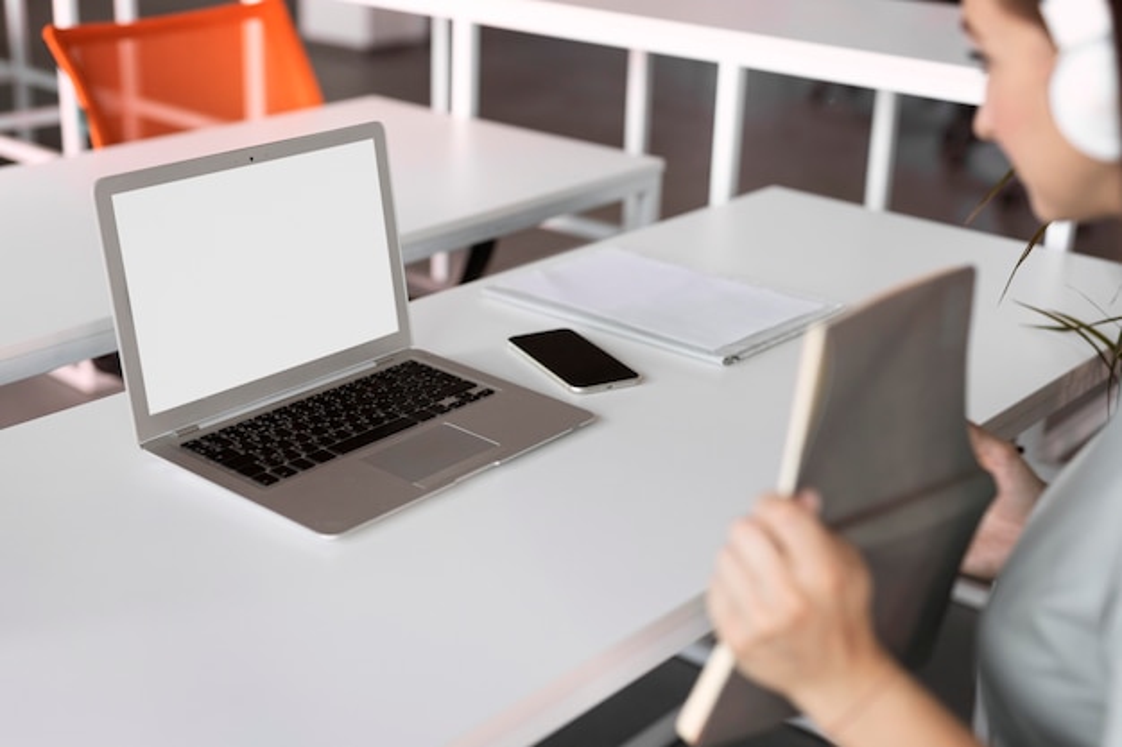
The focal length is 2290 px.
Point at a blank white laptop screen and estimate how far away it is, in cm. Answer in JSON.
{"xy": [235, 278], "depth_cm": 187.8}
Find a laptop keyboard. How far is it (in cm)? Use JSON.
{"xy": [337, 421], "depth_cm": 187.7}
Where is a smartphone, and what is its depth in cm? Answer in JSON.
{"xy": [574, 360], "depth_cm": 202.4}
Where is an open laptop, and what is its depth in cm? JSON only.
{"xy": [296, 334], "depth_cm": 192.7}
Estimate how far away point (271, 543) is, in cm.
170.6
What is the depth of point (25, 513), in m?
1.743
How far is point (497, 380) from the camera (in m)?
1.975
